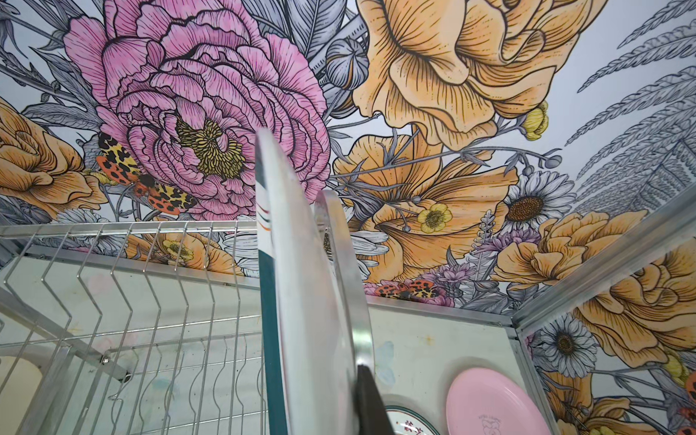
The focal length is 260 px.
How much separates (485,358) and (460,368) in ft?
0.232

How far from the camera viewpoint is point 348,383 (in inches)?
3.00

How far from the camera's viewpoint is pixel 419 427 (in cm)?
42.5

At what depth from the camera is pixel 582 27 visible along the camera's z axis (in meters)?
0.281

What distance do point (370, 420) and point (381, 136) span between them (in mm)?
342

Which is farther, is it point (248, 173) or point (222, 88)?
point (248, 173)

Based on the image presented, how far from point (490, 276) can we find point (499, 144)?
30.8 cm

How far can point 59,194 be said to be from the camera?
0.466 m

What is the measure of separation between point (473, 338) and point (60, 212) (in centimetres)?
90.7

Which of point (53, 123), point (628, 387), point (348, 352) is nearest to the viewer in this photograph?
point (348, 352)

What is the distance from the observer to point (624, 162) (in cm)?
37.1

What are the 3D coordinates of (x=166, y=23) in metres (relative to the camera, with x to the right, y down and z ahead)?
(-0.203, -0.201, 0.295)

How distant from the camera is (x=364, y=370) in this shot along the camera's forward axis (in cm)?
8.4

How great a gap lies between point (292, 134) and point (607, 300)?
0.640 metres

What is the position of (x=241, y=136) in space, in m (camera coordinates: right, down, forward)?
(-0.155, -0.109, 0.375)

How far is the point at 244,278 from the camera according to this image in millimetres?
594

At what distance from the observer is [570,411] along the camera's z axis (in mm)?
506

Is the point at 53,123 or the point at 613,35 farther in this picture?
the point at 53,123

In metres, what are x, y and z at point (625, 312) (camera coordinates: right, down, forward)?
(0.495, 0.159, 0.454)

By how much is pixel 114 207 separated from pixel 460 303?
2.552 feet

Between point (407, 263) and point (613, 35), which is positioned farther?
point (407, 263)

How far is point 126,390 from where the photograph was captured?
1.315 ft

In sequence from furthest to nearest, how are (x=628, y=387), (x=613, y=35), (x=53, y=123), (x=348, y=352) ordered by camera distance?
(x=628, y=387), (x=53, y=123), (x=613, y=35), (x=348, y=352)
